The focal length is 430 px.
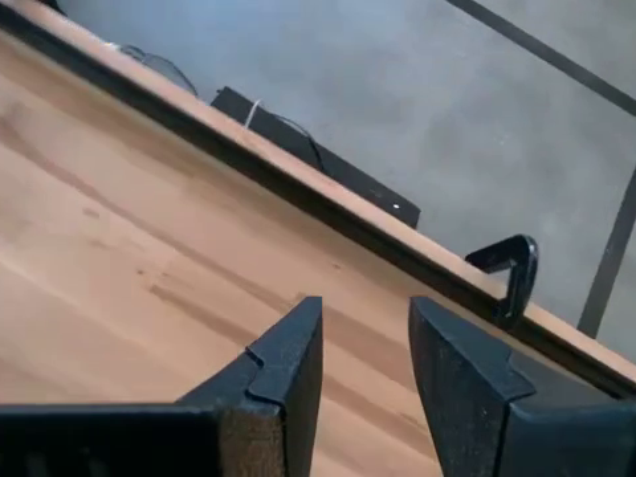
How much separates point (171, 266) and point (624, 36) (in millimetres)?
2104

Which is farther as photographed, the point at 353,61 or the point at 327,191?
the point at 353,61

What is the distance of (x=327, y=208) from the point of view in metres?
0.428

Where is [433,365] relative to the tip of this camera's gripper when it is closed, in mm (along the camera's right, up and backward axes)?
(10, -7, 22)

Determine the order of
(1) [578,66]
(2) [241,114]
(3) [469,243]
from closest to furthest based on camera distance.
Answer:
(2) [241,114], (3) [469,243], (1) [578,66]

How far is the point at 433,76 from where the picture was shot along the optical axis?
153.2 cm

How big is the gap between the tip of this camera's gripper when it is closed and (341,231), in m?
0.322

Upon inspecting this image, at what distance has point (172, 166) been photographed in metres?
0.425

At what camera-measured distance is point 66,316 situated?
0.379m

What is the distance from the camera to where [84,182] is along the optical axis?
0.409 metres

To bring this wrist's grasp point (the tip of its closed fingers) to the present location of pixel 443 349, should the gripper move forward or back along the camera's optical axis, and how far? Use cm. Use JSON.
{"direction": "back", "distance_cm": 2.7}

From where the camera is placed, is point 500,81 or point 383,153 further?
point 500,81

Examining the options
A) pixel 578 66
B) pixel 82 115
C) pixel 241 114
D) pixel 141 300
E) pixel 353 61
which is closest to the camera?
pixel 141 300

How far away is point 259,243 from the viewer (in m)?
0.418

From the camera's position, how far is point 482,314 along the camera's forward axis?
0.427m

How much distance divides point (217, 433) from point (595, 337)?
1659 millimetres

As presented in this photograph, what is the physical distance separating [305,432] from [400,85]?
1.565m

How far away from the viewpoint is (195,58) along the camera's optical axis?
1423 mm

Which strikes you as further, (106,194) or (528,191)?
(528,191)

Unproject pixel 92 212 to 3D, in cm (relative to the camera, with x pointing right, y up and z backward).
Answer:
(-20.9, 2.4, -40.3)

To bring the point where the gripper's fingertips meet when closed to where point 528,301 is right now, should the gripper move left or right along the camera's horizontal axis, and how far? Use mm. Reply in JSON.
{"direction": "right", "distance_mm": 182}

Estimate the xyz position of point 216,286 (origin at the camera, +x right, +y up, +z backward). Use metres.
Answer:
(-0.094, -0.045, -0.403)

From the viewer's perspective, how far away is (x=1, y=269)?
0.381 m

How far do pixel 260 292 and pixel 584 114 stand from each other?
1.674 meters

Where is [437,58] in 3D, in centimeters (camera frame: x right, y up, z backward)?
(43.8, 65.5, -155.3)

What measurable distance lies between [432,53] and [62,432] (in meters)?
1.728

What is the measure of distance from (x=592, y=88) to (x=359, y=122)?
3.164 ft
